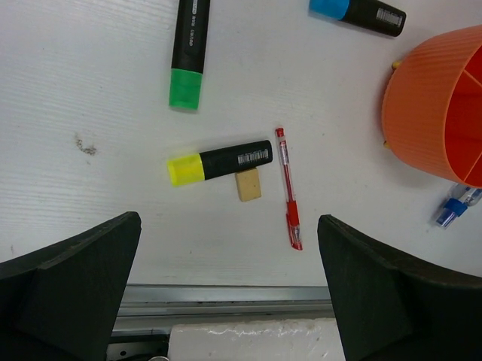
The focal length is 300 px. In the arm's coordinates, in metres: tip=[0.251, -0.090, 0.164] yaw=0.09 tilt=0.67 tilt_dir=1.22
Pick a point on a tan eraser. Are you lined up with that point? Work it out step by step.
Tan eraser: at (248, 178)
Spot straight below the gripper: (186, 163)
Error right in the picture ≈ 0.063 m
Error up in the picture ≈ -0.020 m
Picture right, in the arm's axes = (cos(yaw), sin(yaw)) = (cos(0.09), sin(0.09)) = (0.996, 0.090)
Picture up, in the arm's axes = (-sin(yaw), cos(yaw)) = (-0.090, 0.996)
Move = error right · picture right + error up · picture up = 0.063 · (0.996, 0.090) + (-0.020) · (-0.090, 0.996) = (0.065, -0.014) m
Goal = tip + move = (0.251, -0.090) + (0.065, -0.014) = (0.316, -0.104) m
Distance to move = √(0.065² + (-0.014)²) = 0.066 m
Lined up (within 0.02 m)? 0.066 ≥ 0.02, so no
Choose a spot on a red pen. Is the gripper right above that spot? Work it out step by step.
Red pen: at (291, 213)
Spot straight below the gripper: (186, 163)
Error right in the picture ≈ 0.117 m
Error up in the picture ≈ -0.067 m
Picture right, in the arm's axes = (cos(yaw), sin(yaw)) = (cos(0.09), sin(0.09)) = (0.996, 0.090)
Picture up, in the arm's axes = (-sin(yaw), cos(yaw)) = (-0.090, 0.996)
Move = error right · picture right + error up · picture up = 0.117 · (0.996, 0.090) + (-0.067) · (-0.090, 0.996) = (0.123, -0.056) m
Goal = tip + move = (0.251, -0.090) + (0.123, -0.056) = (0.374, -0.146) m
Distance to move = √(0.123² + (-0.056)²) = 0.135 m
Lined up (within 0.02 m)? 0.135 ≥ 0.02, so no
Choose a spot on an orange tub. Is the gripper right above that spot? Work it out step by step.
Orange tub: at (432, 101)
Spot straight below the gripper: (186, 163)
Error right in the picture ≈ 0.200 m
Error up in the picture ≈ 0.057 m
Picture right, in the arm's axes = (cos(yaw), sin(yaw)) = (cos(0.09), sin(0.09)) = (0.996, 0.090)
Picture up, in the arm's axes = (-sin(yaw), cos(yaw)) = (-0.090, 0.996)
Move = error right · picture right + error up · picture up = 0.200 · (0.996, 0.090) + 0.057 · (-0.090, 0.996) = (0.194, 0.075) m
Goal = tip + move = (0.251, -0.090) + (0.194, 0.075) = (0.445, -0.015) m
Distance to move = √(0.194² + 0.075²) = 0.208 m
Lined up (within 0.02 m)? 0.208 ≥ 0.02, so no
